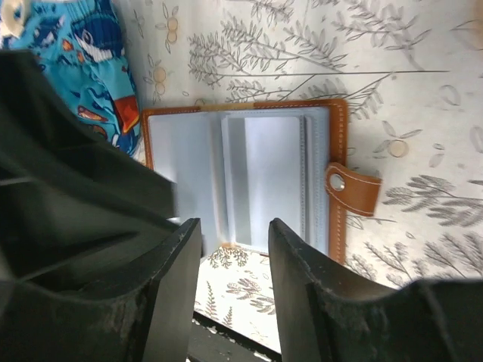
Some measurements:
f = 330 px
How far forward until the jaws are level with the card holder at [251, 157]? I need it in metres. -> 0.066
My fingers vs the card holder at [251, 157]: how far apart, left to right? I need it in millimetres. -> right 11
